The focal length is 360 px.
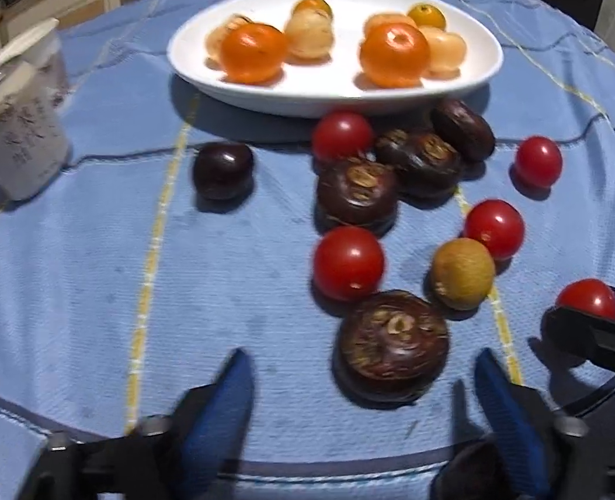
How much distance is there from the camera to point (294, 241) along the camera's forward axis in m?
0.16

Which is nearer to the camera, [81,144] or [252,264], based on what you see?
[252,264]

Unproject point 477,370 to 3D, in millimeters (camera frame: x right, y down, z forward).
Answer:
(54, 39, 101)

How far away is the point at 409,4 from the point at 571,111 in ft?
0.62

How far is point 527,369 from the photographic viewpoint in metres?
0.12

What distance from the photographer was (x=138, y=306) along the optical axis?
0.495 feet

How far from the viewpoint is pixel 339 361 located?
122 millimetres

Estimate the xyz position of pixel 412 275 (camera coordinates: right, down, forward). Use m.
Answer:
(0.045, 0.011, 0.151)

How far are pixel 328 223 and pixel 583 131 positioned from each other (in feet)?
0.70

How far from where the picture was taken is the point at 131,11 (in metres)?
0.42

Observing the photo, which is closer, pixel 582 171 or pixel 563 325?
pixel 563 325

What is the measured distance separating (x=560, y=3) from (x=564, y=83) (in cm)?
136.0

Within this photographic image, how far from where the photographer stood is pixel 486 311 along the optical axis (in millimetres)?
139

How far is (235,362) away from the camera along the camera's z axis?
0.11 meters

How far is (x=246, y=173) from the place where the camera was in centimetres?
16.7

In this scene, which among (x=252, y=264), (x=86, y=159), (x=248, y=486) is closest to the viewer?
(x=248, y=486)

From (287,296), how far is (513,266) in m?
0.11

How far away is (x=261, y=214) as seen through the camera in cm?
17.4

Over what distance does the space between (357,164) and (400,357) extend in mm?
88

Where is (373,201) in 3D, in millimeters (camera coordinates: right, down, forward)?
(28, -21, 150)

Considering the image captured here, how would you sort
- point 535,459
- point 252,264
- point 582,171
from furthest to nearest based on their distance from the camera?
point 582,171 → point 252,264 → point 535,459

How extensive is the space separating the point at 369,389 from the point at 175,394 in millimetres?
76

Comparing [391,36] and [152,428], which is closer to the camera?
[152,428]
